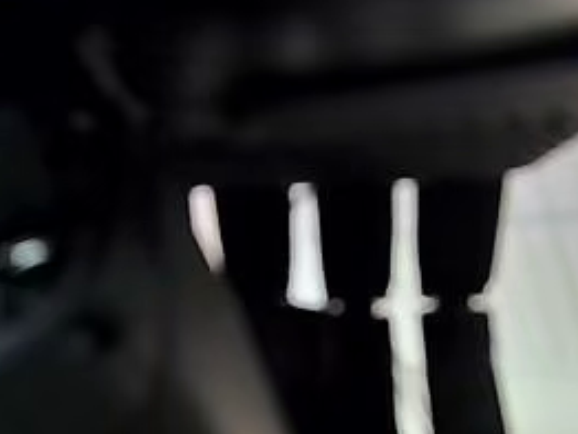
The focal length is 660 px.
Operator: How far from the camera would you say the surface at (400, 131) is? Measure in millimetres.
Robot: Around 66 mm.
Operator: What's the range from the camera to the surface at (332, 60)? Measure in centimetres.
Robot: Around 5.9 cm.
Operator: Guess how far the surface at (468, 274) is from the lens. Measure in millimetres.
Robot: Around 123 mm.
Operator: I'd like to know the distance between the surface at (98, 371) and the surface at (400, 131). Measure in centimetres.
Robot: Around 3.6 cm.
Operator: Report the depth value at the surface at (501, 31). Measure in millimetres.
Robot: Around 57 mm.
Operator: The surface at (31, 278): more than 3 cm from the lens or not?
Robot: Yep.
